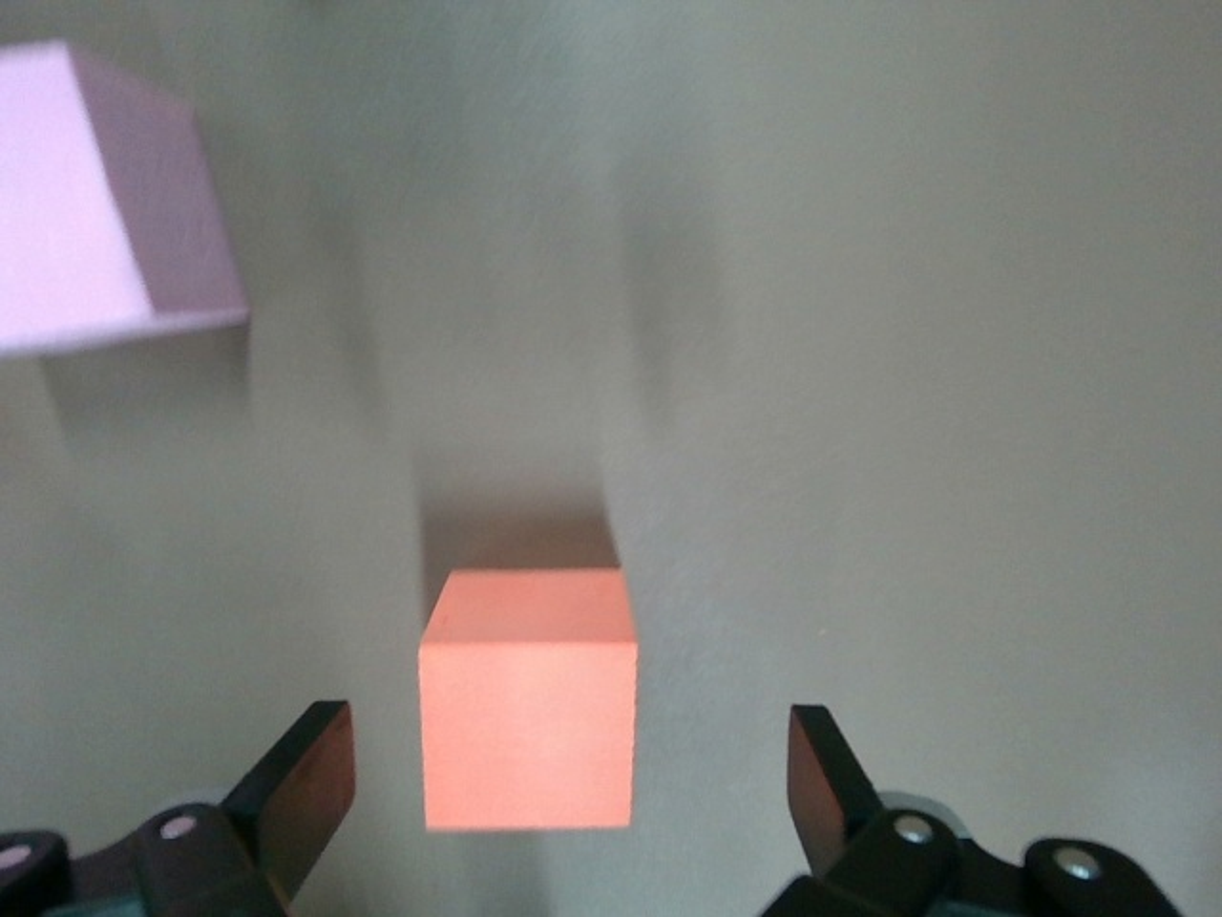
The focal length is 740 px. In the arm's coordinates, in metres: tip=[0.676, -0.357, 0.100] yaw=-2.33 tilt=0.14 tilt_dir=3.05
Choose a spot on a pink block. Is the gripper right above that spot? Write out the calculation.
Pink block: at (111, 234)
Where the gripper would land: (566, 654)
Gap right in the image ≈ -0.107 m
Gap up in the image ≈ 0.116 m
Image right, in the arm's axes = (cos(yaw), sin(yaw)) = (cos(-2.33), sin(-2.33)) = (-0.688, -0.725)
Image up, in the arm's axes = (-sin(yaw), cos(yaw)) = (0.725, -0.688)
Move = gap right × image right + gap up × image up = -0.107 × (-0.688, -0.725) + 0.116 × (0.725, -0.688) = (0.158, -0.002) m
Target = tip + move = (0.676, -0.357) + (0.158, -0.002) = (0.834, -0.359) m
Length of the move = √(0.158² + (-0.002)²) = 0.158 m
Lined up (within 0.02 m)? 0.158 ≥ 0.02, so no
